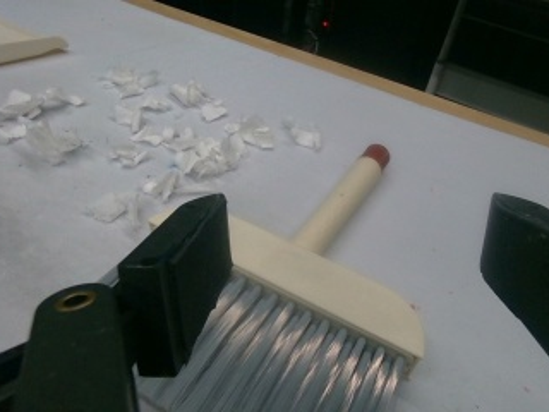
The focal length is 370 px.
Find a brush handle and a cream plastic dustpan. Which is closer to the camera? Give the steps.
Brush handle: at (323, 225), depth ~ 24.4 cm
Cream plastic dustpan: at (12, 47), depth ~ 35.8 cm
Compare the depths: 24.4 < 35.8
Closer to the camera: brush handle
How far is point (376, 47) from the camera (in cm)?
176.5
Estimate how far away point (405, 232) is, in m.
0.27
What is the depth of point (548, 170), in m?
0.37
